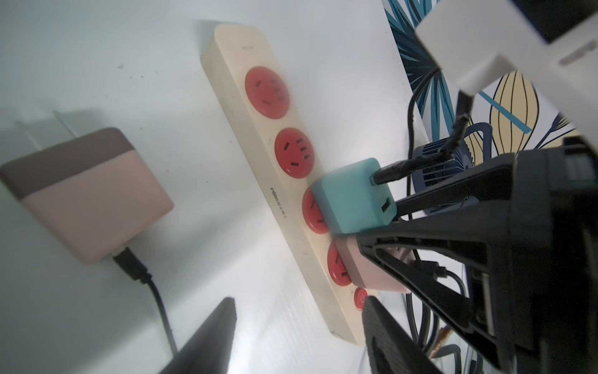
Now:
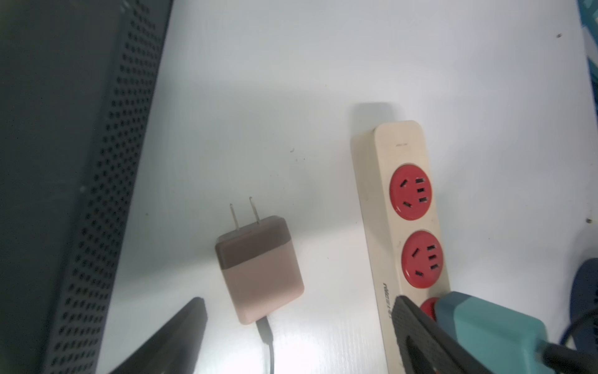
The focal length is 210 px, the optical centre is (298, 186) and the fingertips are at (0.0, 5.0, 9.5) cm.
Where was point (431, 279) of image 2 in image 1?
[307, 168]
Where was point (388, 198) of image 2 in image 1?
[247, 99]
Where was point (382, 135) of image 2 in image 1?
[223, 37]
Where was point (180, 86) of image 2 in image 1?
out of view
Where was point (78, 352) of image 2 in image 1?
out of view
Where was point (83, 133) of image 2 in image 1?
out of view
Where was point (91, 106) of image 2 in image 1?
out of view
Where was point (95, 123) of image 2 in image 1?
out of view
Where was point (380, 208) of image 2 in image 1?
[243, 113]
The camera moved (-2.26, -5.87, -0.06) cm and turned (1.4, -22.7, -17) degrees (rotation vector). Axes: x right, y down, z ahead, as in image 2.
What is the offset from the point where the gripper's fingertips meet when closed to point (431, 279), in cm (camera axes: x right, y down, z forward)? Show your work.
In image 1: (307, 168)
Lens distortion: small, but non-square pixels can throw off triangulation
Depth by eye ≈ 14.7 cm
Right of the camera ≈ 9.4 cm
Down from the camera ≈ 6.1 cm
From the fingertips = (right, down, depth) - fingertips = (9.4, 6.1, 14.7) - (0.0, 5.0, 9.5) = (9.4, 1.1, 5.2) cm
Is that point where the fingertips would close? no
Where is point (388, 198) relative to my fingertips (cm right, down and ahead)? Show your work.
In image 1: (247, 99)
Lens distortion: small
With the camera's turn undone = (247, 99) rotated by (-1.4, 22.7, 17) degrees = (357, 106)
Shift in y = 106 - 198 = -92 px
Pixels from centre = 106 - 186 = -80 px
Depth = (focal length · move down - pixels from centre · move ahead) / shift = (210 · (-5.87) - (-80) · (-0.06)) / (-92) = (-1232.7 - 4.8) / (-92) = -1237.5 / (-92) = 13.5 cm
Right of the camera = (x - centre x) · depth / focal length = (388 - 298) · 13.5 / 210 = 5.8 cm
Down from the camera = (y - centre y) · depth / focal length = (198 - 186) · 13.5 / 210 = 0.8 cm
From the fingertips = (right, down, depth) - fingertips = (5.8, 0.8, 13.5) - (0.0, 5.0, 9.5) = (5.8, -4.2, 4.0) cm
Is that point where the fingertips would close? no
